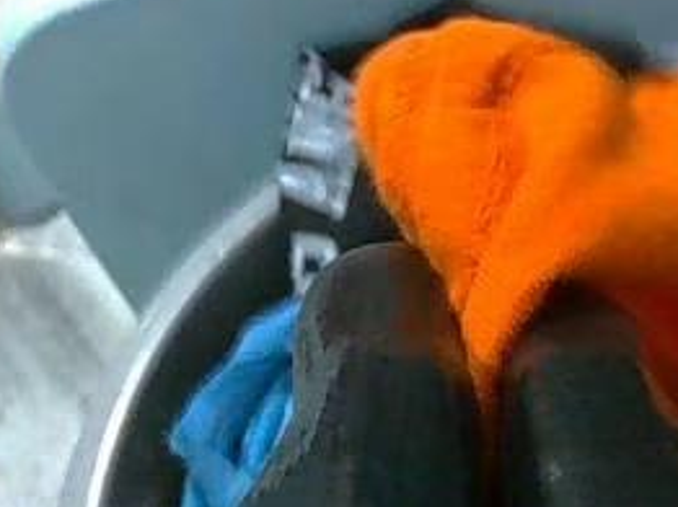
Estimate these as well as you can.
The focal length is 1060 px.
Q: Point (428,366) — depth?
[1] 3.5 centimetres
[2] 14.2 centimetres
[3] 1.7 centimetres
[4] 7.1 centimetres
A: 4
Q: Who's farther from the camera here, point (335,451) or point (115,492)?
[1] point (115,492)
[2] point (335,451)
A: 1
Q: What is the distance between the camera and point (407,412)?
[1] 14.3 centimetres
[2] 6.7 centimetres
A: 2
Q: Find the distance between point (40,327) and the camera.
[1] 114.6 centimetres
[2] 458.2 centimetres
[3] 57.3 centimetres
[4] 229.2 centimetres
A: 1
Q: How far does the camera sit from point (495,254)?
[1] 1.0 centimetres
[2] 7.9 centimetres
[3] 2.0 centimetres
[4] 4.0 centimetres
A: 2
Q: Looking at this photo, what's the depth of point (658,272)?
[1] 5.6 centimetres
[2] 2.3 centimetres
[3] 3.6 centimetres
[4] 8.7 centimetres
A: 4
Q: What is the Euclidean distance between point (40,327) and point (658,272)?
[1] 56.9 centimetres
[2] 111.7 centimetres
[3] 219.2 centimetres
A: 2
